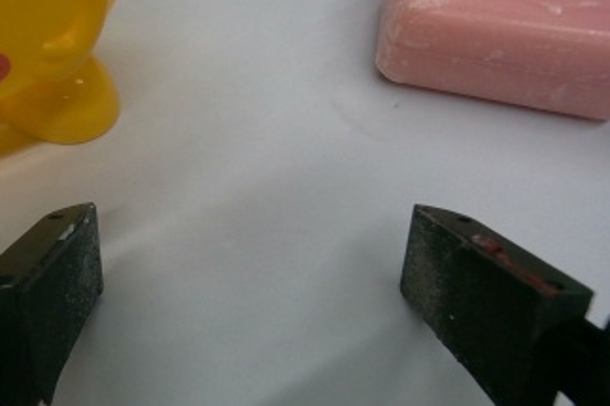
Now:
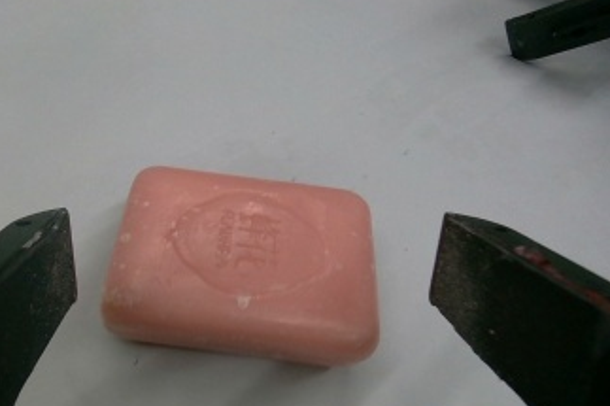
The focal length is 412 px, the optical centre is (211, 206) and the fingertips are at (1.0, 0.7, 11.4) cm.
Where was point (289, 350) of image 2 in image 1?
[592, 69]
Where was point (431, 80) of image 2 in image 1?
out of view
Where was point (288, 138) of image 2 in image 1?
out of view
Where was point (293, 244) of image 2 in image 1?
out of view
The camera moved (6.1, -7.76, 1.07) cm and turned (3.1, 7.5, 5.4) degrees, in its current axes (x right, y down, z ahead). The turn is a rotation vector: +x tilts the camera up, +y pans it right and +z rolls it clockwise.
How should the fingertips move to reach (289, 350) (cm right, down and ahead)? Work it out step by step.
In image 1: (592, 69)
Lens distortion: small
Corrected for the turn = (592, 69) rotated by (-3.1, -7.5, -5.4) degrees = (486, 77)
Disparity in y = 77 − 350 = -273 px
Pixels from centre = 77 − 206 = -129 px
Depth = (focal length × move down − pixels from centre × move ahead) / disparity = (412 × (-7.76) − (-129) × 1.07) / (-273) = (-3197.12 − (-138.03)) / (-273) = -3059.09 / (-273) = 11.2 cm
Right of the camera = (x − centre x) × depth / focal length = (289 − 211) × 11.2 / 412 = 2.1 cm
Down from the camera = (y − centre y) × depth / focal length = (350 − 206) × 11.2 / 412 = 3.9 cm
Offset = (right, down, depth) − fingertips = (2.1, 3.9, 11.2) − (1.0, 0.7, 11.4) = (1.1, 3.2, -0.2) cm
Between the fingers? no
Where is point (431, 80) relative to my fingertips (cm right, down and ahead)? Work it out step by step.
In image 1: out of view, so can't triangulate
Estimated depth ≈ 20.4 cm
Right of the camera = (x − centre x) × depth / focal length = (431 − 211) × 20.4 / 412 = 10.9 cm
Down from the camera = (y − centre y) × depth / focal length = (80 − 206) × 20.4 / 412 = -6.2 cm
Offset = (right, down, depth) − fingertips = (10.9, -6.2, 20.4) − (1.0, 0.7, 11.4) = (9.9, -6.9, 9.0) cm
Between the fingers? no
